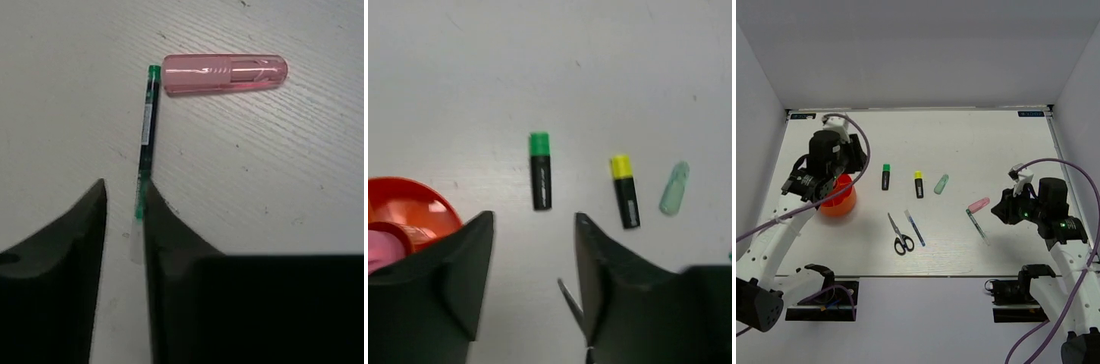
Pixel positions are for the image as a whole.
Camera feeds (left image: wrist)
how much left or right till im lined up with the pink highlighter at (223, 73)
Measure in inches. About 2.4 inches right, I think.
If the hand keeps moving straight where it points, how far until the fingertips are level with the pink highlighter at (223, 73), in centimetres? Approx. 12.4 centimetres.
